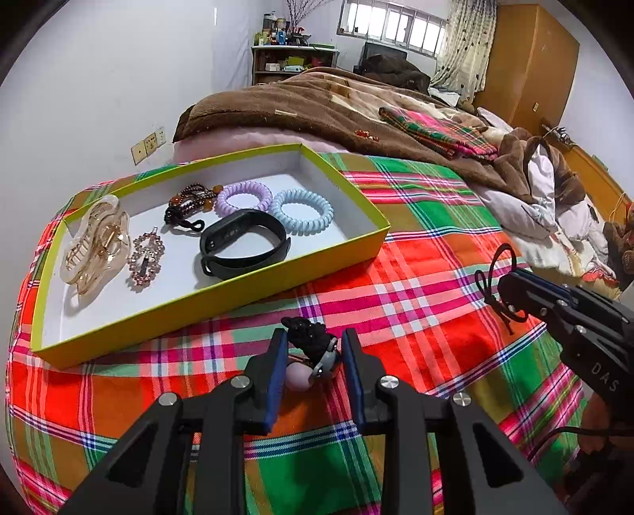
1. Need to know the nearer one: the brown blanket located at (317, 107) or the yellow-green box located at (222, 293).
Going with the yellow-green box.
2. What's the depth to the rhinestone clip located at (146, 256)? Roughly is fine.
That's 16 cm.
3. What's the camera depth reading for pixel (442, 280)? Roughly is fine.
I'd say 18 cm.
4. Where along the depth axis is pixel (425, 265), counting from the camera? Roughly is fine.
Somewhere near 19 cm.
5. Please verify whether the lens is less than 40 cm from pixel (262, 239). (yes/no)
yes
